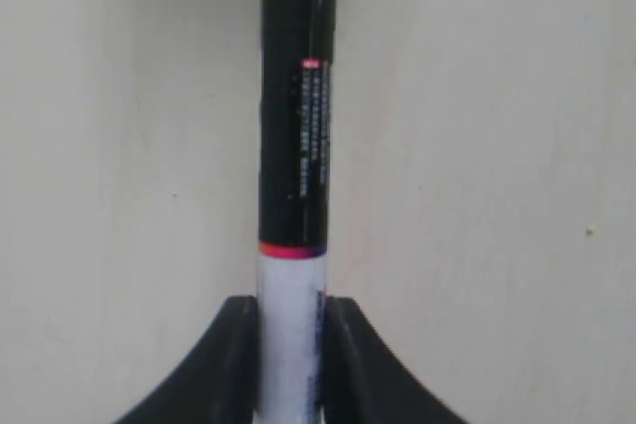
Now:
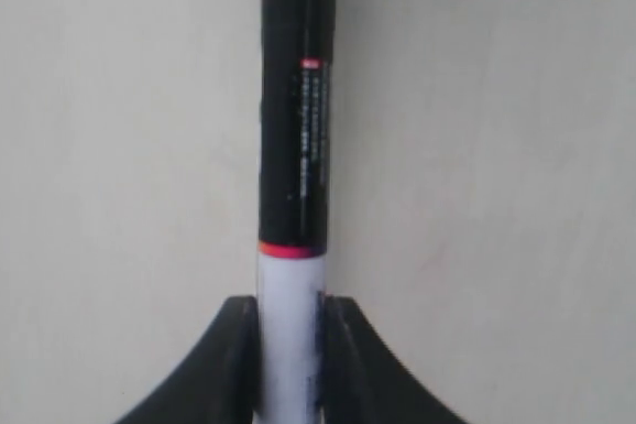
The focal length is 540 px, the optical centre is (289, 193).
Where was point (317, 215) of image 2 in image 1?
moved
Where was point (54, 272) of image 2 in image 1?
out of view
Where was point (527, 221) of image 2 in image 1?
out of view
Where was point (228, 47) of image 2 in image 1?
out of view
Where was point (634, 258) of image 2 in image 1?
out of view
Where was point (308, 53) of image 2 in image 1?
moved
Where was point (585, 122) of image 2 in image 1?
out of view
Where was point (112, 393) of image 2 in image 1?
out of view
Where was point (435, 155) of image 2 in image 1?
out of view
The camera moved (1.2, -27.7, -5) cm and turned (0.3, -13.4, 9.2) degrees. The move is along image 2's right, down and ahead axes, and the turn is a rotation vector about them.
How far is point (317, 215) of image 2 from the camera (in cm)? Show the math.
In image 1: it moved, so can't triangulate
Estimated depth ≈ 10.1 cm
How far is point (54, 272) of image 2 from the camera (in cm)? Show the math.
In image 1: out of view, so can't triangulate
Estimated depth ≈ 19.1 cm
